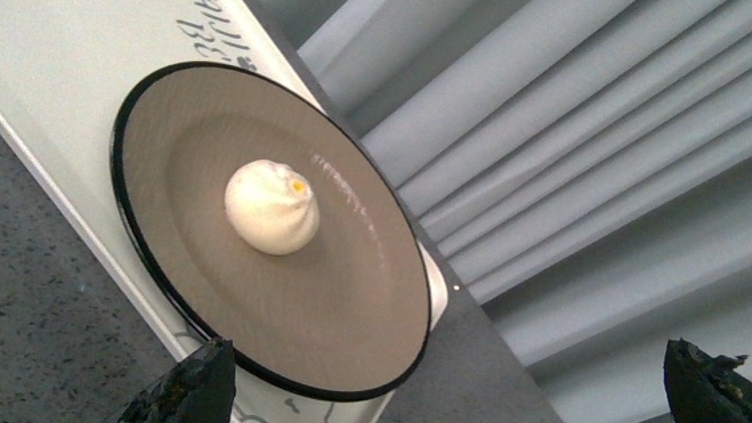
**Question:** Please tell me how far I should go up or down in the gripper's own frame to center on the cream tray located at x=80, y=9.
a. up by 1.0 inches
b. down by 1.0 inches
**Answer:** a.

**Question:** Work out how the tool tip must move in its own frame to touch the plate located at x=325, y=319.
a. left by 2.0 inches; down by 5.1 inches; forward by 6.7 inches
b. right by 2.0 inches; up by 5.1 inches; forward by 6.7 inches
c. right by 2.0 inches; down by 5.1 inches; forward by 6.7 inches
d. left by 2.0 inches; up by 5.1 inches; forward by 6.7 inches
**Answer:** a.

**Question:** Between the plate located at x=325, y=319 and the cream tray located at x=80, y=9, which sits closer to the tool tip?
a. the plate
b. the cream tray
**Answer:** a.

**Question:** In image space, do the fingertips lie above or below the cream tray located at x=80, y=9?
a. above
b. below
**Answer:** b.

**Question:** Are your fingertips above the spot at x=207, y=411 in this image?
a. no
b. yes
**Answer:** b.

